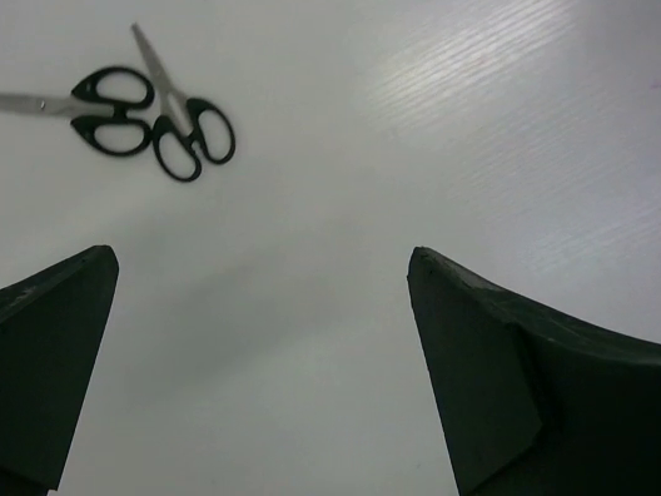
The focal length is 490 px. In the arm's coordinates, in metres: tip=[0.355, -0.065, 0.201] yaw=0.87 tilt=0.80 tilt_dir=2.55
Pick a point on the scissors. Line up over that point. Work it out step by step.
Scissors: pixel (90, 110)
Going straight down, the gripper lands at: (305, 199)
Offset right in the picture: about -0.153 m
Offset up in the picture: about 0.065 m
Picture right, in the arm's axes = (cos(yaw), sin(yaw)) = (cos(0.87), sin(0.87)) = (0.645, 0.764)
Picture up, in the arm's axes = (-sin(yaw), cos(yaw)) = (-0.764, 0.645)
Move = offset right * picture right + offset up * picture up = -0.153 * (0.645, 0.764) + 0.065 * (-0.764, 0.645) = (-0.148, -0.075) m
Target = tip + move = (0.355, -0.065) + (-0.148, -0.075) = (0.207, -0.140) m
Distance to move = sqrt((-0.148)^2 + (-0.075)^2) = 0.166 m
Lined up before moving (within 0.02 m)? 0.166 >= 0.02, so no
